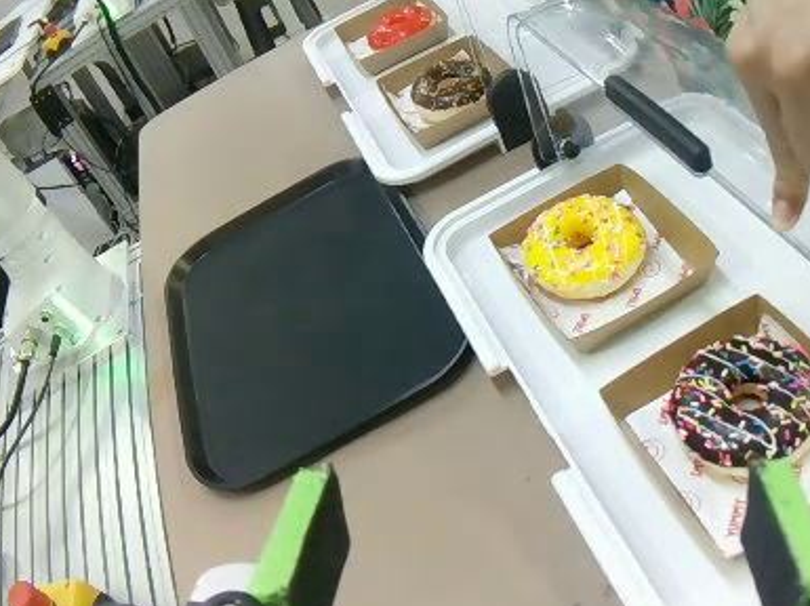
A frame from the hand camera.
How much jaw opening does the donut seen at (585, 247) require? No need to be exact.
9 centimetres
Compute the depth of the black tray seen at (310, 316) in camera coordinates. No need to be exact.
66 centimetres
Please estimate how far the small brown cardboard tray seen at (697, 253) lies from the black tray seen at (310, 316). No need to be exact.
34 centimetres
